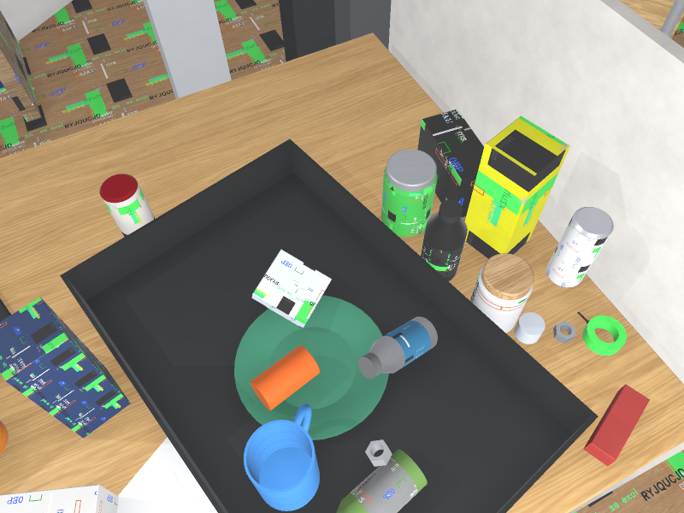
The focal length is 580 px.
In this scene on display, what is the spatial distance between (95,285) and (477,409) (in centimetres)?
57.2

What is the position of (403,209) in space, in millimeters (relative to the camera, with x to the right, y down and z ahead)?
(92, -69, 853)

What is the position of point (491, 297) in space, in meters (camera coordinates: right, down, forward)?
(0.192, 0.052, 0.741)

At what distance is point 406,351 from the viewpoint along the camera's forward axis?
0.735 m

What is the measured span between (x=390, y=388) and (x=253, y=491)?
21.6 centimetres

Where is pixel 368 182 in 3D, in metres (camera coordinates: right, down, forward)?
(0.044, -0.126, 0.980)

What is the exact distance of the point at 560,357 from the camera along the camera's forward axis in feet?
2.616

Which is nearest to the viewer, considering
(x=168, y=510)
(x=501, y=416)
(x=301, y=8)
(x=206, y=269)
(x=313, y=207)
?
(x=168, y=510)

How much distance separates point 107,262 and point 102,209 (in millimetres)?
163

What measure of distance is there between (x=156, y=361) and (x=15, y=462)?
208mm

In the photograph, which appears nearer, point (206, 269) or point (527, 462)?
point (527, 462)

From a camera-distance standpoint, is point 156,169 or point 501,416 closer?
point 501,416

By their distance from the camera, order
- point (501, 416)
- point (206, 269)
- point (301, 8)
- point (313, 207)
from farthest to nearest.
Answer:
point (301, 8)
point (313, 207)
point (206, 269)
point (501, 416)

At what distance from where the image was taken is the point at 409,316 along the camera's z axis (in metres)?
0.833

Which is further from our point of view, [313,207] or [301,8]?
[301,8]

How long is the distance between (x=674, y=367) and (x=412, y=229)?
0.433 m

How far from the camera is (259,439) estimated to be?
2.161 ft

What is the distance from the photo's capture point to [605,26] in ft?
2.349

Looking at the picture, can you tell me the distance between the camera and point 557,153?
727 millimetres

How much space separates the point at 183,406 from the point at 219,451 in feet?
0.262

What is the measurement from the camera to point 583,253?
2.556ft

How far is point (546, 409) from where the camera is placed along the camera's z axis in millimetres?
753

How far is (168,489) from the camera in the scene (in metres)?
0.711
